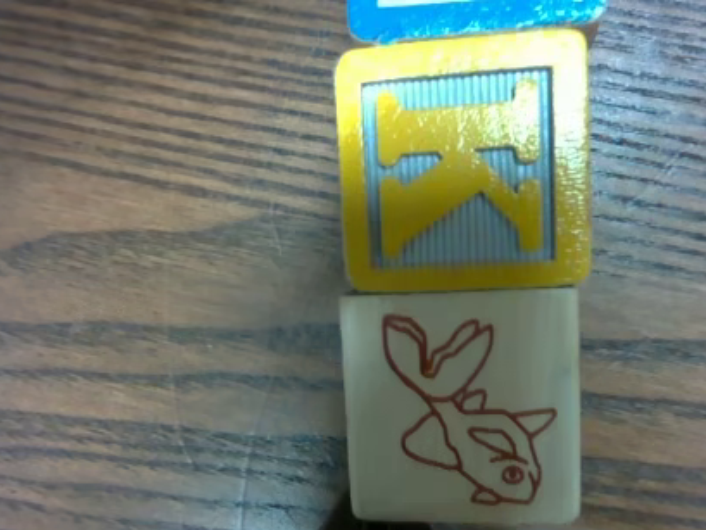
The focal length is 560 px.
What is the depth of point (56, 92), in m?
0.106
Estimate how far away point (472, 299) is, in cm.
6.9
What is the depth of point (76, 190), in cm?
10.8
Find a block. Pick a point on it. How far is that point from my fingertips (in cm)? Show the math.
Where the fingertips would meet: at (371, 514), depth ~ 9.5 cm
Block: at (460, 359), depth ~ 7.0 cm
Ahead = object depth - fingertip depth = 7.0 - 9.5 = -2.5 cm
Right of the fingertips ~ 1.1 cm
Down from the fingertips ~ -2.8 cm
Total distance = sqrt(ahead**2 + right**2 + down**2) = sqrt((-2.5)**2 + 1.1**2 + (-2.8)**2) = 3.9 cm
